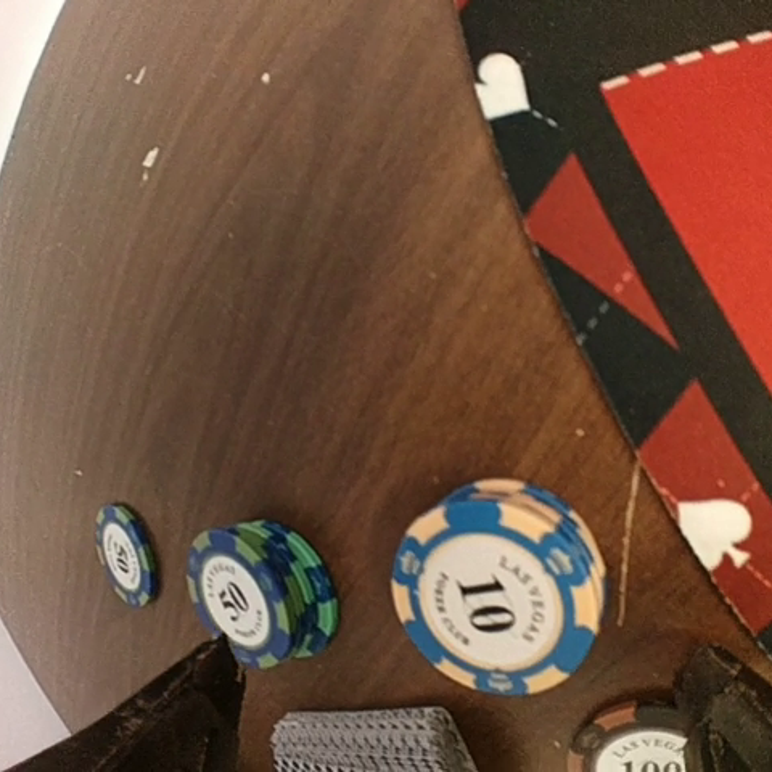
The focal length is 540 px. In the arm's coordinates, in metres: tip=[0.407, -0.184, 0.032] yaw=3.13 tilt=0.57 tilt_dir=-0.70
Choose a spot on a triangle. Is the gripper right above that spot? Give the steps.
Triangle: at (566, 221)
Spot straight below the gripper: (469, 673)
Gap right in the image: about 0.014 m
Gap up in the image: about 0.086 m
Image right, in the arm's axes = (cos(yaw), sin(yaw)) = (cos(3.13), sin(3.13)) = (-1.000, 0.012)
Image up, in the arm's axes = (-sin(yaw), cos(yaw)) = (-0.012, -1.000)
Move = gap right * image right + gap up * image up = 0.014 * (-1.000, 0.012) + 0.086 * (-0.012, -1.000) = (-0.015, -0.086) m
Goal = tip + move = (0.407, -0.184) + (-0.015, -0.086) = (0.392, -0.270) m
Length of the move = sqrt((-0.015)^2 + (-0.086)^2) = 0.087 m
Lined up (within 0.02 m)? 0.087 >= 0.02, so no
